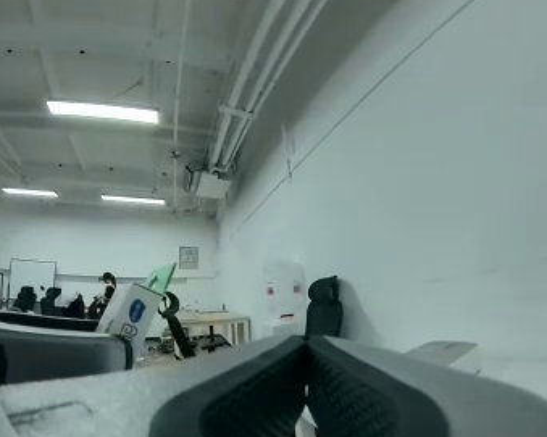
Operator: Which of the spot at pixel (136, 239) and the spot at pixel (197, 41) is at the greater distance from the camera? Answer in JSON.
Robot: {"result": "spot at pixel (136, 239)"}
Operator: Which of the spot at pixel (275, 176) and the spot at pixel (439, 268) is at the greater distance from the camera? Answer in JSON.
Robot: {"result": "spot at pixel (275, 176)"}
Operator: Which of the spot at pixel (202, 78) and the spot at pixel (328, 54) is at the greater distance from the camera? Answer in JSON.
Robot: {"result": "spot at pixel (202, 78)"}
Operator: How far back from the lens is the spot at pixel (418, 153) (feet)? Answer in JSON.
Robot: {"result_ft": 3.1}
